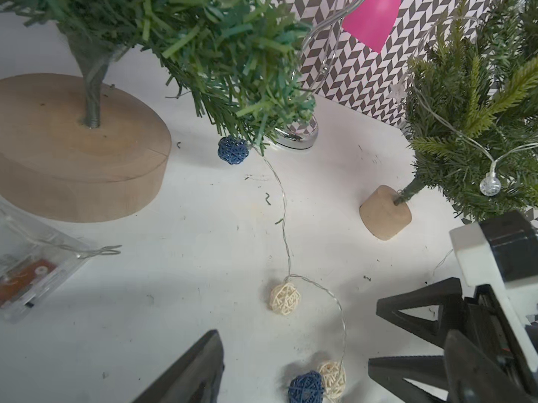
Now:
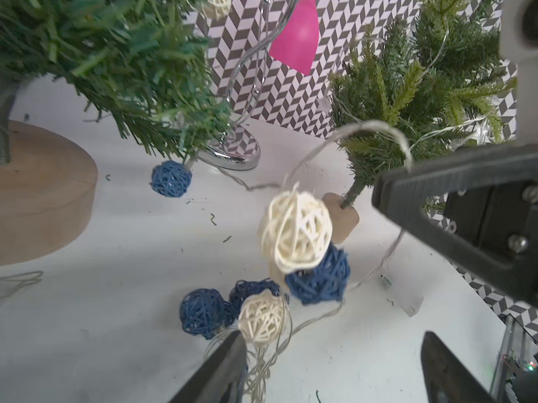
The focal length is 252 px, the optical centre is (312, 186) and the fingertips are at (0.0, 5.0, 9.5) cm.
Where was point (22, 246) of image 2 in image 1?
[104, 208]
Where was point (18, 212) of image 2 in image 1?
[104, 179]
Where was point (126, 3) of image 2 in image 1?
out of view
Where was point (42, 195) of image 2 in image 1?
[125, 163]
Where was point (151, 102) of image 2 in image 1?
[234, 90]
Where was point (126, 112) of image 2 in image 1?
[204, 91]
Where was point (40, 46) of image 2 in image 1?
[134, 20]
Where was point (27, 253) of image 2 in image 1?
[108, 214]
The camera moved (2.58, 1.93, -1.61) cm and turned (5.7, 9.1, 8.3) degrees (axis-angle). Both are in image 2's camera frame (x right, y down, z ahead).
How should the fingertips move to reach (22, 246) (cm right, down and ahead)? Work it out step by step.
Match in image 1: (104, 208)
Lens distortion: small
Corrected for the turn = (104, 208) rotated by (-5.7, -9.1, -8.3) degrees = (29, 278)
Disparity in y = 278 − 246 = 32 px
Pixels from centre = 278 − 186 = 92 px
Depth = (focal length × move down − pixels from centre × move ahead) ÷ disparity = (252 × 1.93 − 92 × (-1.61)) ÷ 32 = (486.36 − (-148.12)) ÷ 32 = 634.48 ÷ 32 = 19.8 cm
Right of the camera ≈ -22.9 cm
Down from the camera ≈ 4.4 cm
Offset = (right, down, depth) − fingertips = (-22.9, 4.4, 19.8) − (0.0, 5.0, 9.5) = (-22.9, -0.6, 10.3) cm
Would the fingertips close on that exact spot? no
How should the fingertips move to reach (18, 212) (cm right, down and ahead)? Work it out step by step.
Match in image 1: (104, 179)
Lens distortion: small
Corrected for the turn = (104, 179) rotated by (-5.7, -9.1, -8.3) degrees = (27, 244)
Disparity in y = 244 − 212 = 32 px
Pixels from centre = 244 − 186 = 58 px
Depth = (focal length × move down − pixels from centre × move ahead) ÷ disparity = (252 × 1.93 − 58 × (-1.61)) ÷ 32 = (486.36 − (-93.38)) ÷ 32 = 579.74 ÷ 32 = 18.1 cm
Right of the camera ≈ -21.3 cm
Down from the camera ≈ 1.7 cm
Offset = (right, down, depth) − fingertips = (-21.3, 1.7, 18.1) − (0.0, 5.0, 9.5) = (-21.3, -3.3, 8.6) cm
Would the fingertips close on that exact spot? no
